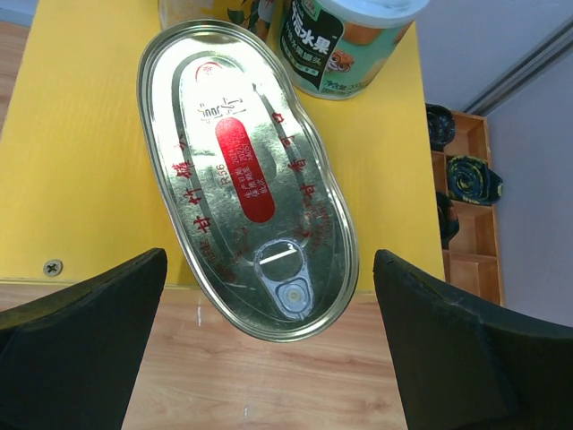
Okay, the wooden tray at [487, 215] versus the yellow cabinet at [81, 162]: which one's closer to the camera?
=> yellow cabinet
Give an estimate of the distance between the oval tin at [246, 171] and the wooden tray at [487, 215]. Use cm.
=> 55.5
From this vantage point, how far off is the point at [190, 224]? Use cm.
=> 13.6
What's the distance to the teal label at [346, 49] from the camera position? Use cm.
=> 16.9
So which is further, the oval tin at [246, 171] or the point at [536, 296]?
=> point at [536, 296]
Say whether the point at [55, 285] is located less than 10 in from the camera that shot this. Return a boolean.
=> true
